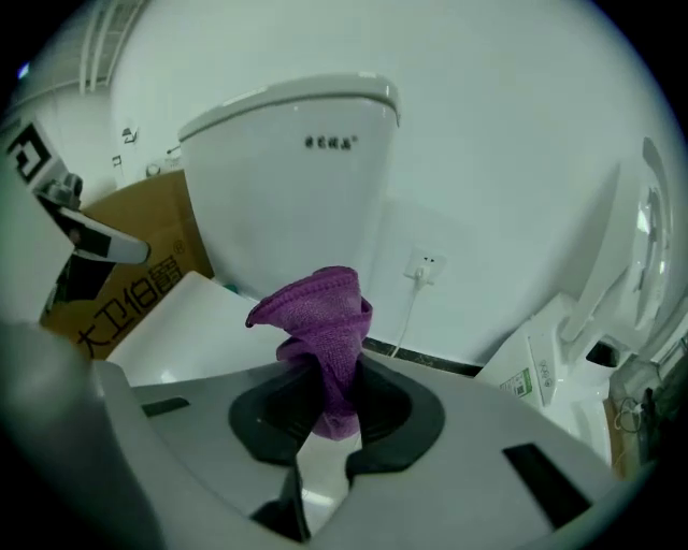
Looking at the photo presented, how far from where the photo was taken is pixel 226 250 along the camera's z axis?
0.863ft

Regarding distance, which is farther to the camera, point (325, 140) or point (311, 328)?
point (325, 140)

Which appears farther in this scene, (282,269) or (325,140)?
(282,269)

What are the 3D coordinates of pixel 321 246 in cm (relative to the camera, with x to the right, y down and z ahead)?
(-2.6, -2.9, 19.1)

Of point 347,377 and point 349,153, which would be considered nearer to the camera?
point 347,377

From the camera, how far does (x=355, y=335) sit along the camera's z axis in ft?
0.30

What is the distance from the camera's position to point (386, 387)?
67 mm

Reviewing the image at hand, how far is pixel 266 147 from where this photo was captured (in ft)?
0.47

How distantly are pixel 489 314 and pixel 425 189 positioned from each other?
39.0 cm

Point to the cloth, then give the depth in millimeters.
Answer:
[321, 321], 90 millimeters

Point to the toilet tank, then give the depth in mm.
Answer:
(289, 182), 157 mm

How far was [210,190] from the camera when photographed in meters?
0.20

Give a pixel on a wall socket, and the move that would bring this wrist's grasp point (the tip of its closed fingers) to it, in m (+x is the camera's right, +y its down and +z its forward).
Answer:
(427,264), offset (0.211, -0.068, 0.263)

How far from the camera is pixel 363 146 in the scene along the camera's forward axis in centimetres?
11.9

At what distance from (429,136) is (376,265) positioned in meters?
0.31

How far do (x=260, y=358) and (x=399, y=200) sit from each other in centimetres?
37.7

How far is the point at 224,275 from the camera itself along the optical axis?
0.31 meters

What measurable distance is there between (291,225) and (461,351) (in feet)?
2.13

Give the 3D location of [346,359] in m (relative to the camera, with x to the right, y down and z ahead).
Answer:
(0.002, 0.050, 0.085)

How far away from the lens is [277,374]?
6.7 centimetres
